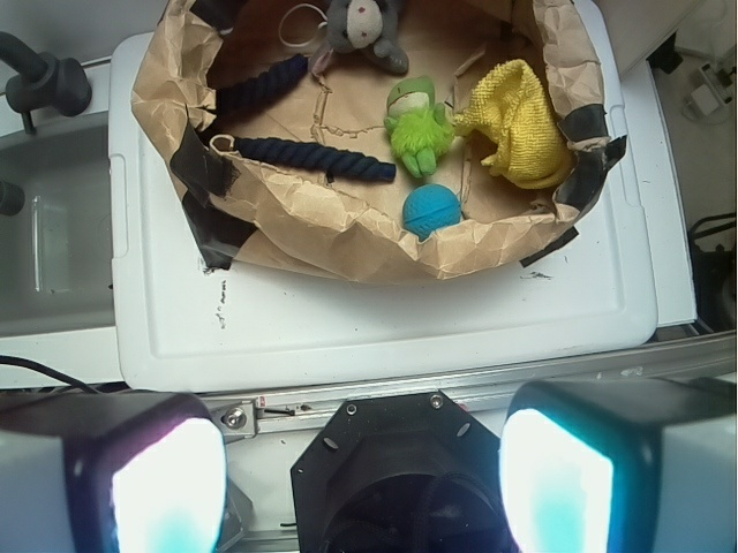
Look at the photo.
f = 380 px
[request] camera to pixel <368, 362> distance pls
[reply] Roughly 28.0 centimetres
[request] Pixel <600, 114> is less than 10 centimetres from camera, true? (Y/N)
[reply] N
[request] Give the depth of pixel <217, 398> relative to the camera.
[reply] Roughly 28.1 centimetres
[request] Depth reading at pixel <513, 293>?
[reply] Roughly 28.2 centimetres
